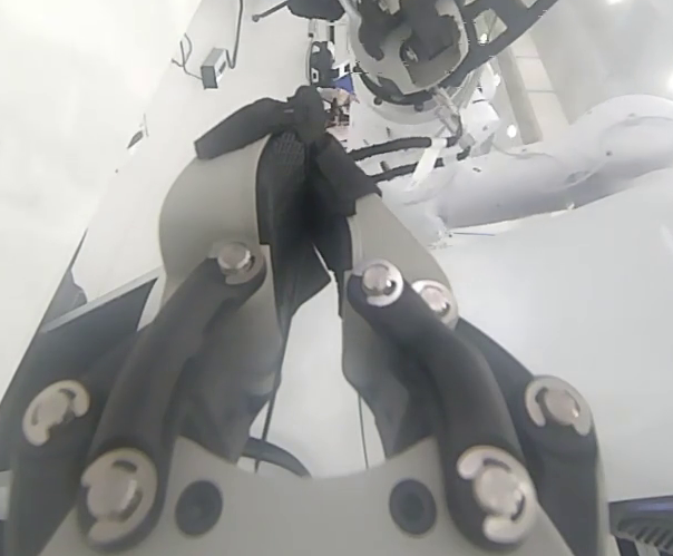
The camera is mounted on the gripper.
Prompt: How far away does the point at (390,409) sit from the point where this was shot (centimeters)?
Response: It's roughly 9.2 cm from the lens.

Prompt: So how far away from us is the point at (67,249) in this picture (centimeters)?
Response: Maybe 37.1 cm.

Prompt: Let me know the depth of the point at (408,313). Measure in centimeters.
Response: The camera is 8.8 cm from the point at (408,313).

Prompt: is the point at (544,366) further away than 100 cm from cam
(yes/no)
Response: no

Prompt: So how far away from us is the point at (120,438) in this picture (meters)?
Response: Approximately 0.071 m.

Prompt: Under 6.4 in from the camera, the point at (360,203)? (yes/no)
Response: yes

